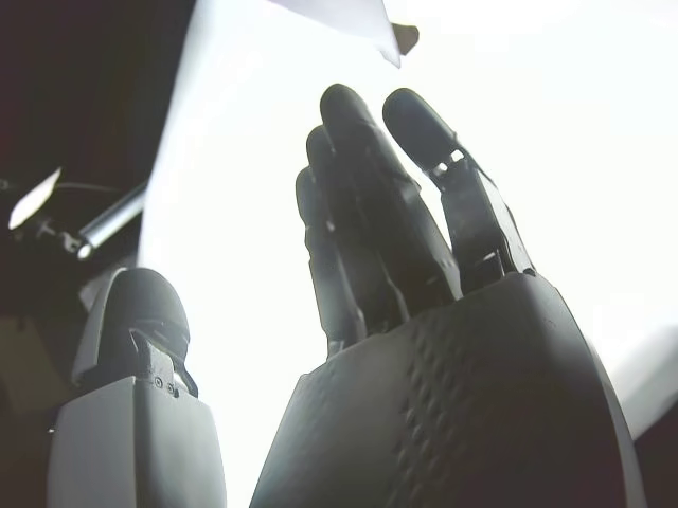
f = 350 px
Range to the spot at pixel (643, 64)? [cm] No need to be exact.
Approximately 21 cm.

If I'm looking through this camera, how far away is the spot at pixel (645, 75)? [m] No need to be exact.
Approximately 0.21 m.

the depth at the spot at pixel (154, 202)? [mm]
Approximately 480 mm.

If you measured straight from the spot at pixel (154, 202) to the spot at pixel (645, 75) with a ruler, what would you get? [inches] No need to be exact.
Approximately 21 in.

